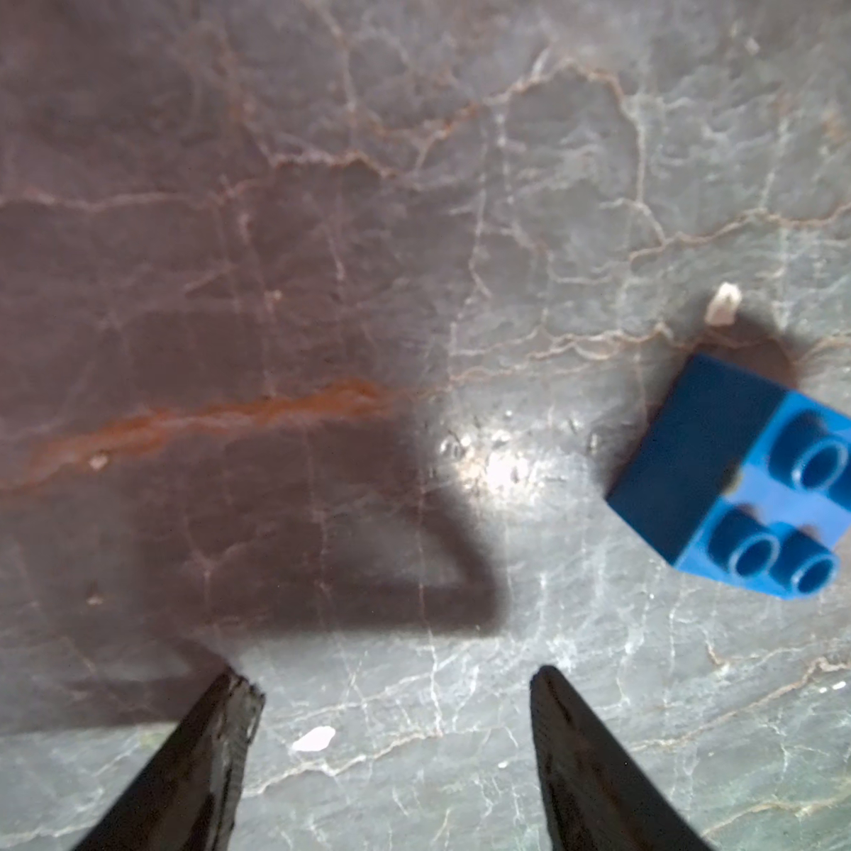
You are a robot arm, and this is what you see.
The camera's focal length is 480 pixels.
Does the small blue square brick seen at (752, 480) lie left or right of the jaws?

right

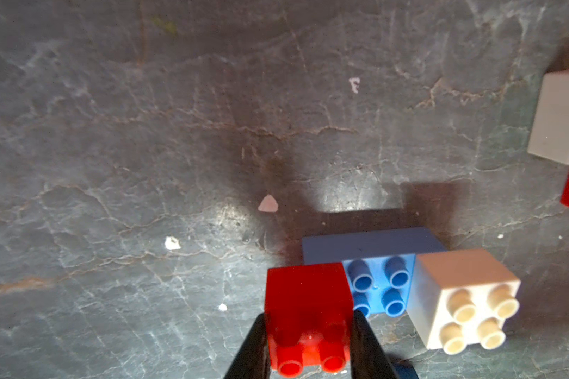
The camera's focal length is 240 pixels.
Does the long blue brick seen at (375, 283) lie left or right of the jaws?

right

